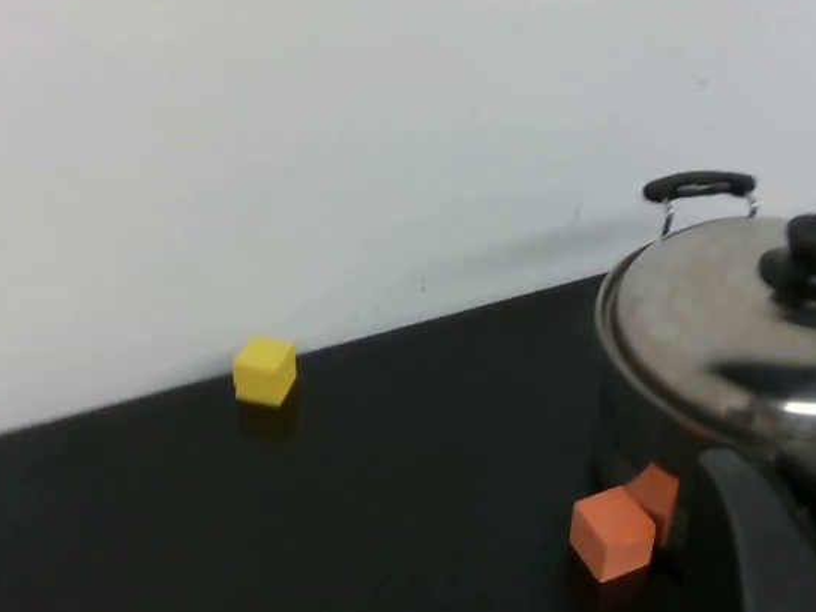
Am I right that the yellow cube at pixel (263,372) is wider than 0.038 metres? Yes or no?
yes
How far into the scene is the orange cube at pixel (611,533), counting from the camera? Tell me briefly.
Roughly 0.540 metres from the viewpoint.
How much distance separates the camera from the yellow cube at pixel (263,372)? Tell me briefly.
Maybe 0.667 metres.
